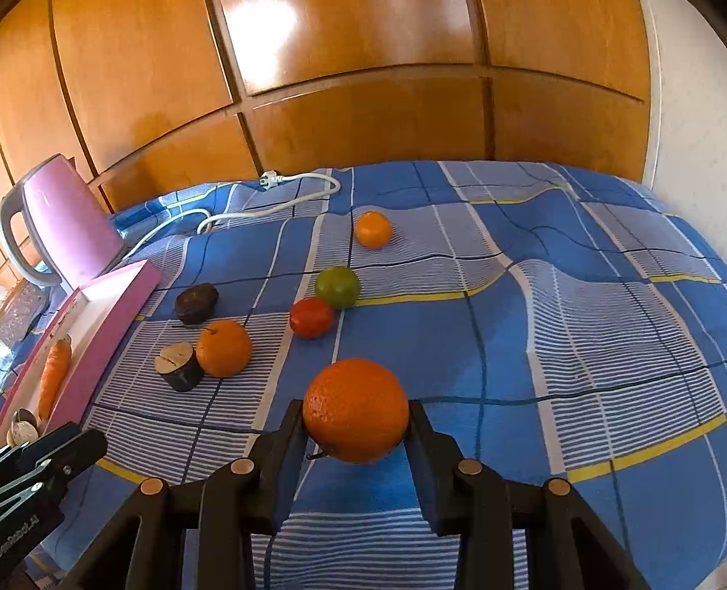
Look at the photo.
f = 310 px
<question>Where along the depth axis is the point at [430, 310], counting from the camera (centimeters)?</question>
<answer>Its depth is about 21.3 cm.</answer>
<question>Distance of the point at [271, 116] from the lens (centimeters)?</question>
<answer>42.1 cm, roughly.</answer>
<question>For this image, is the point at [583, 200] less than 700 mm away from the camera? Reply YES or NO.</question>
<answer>YES.</answer>
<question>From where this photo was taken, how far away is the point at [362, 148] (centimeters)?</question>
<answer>The point at [362, 148] sits about 45.8 cm away.</answer>
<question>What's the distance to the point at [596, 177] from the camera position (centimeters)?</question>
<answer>About 37.1 cm from the camera.</answer>
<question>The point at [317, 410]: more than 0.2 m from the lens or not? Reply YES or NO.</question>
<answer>NO.</answer>
